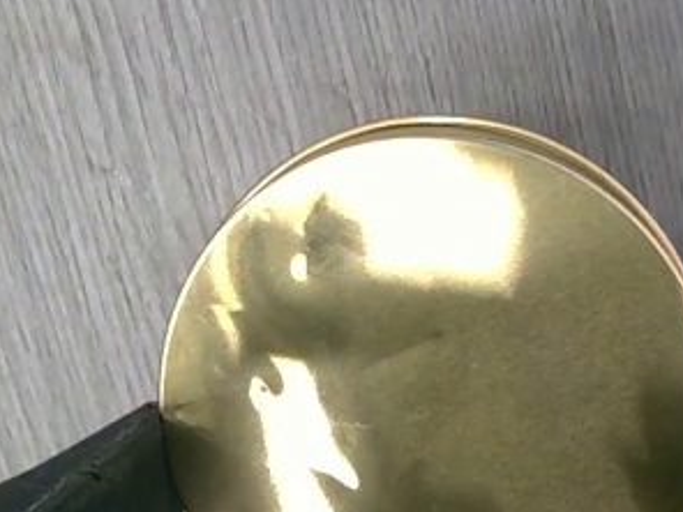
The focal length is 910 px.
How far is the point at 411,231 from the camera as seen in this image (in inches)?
4.86

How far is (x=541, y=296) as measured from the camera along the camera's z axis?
122mm

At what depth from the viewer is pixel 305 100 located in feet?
0.684

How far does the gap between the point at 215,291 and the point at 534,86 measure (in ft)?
0.340

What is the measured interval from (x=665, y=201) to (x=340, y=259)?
107 mm

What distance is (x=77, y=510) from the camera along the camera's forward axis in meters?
0.106

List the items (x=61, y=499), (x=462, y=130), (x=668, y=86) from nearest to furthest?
(x=61, y=499)
(x=462, y=130)
(x=668, y=86)

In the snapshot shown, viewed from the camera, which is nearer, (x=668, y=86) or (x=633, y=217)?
(x=633, y=217)

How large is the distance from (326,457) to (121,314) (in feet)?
0.329

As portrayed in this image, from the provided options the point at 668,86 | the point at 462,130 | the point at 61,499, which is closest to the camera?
the point at 61,499

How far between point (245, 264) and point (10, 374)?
0.379ft

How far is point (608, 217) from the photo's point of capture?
0.391ft

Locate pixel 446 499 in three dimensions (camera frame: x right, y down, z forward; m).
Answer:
(0.015, 0.035, 0.128)

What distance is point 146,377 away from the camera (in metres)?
0.218

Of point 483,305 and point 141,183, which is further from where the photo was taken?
point 141,183

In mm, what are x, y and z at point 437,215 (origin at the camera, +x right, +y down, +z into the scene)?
(13, -5, 123)

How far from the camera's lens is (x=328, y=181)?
0.410ft

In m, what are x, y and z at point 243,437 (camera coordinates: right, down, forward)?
(-0.014, 0.027, 0.133)

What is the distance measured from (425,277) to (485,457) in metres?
0.027

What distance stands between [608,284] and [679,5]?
0.105 meters

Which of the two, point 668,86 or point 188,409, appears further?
point 668,86

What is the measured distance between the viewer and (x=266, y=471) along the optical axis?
13.3 cm

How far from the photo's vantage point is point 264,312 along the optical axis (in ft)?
0.425
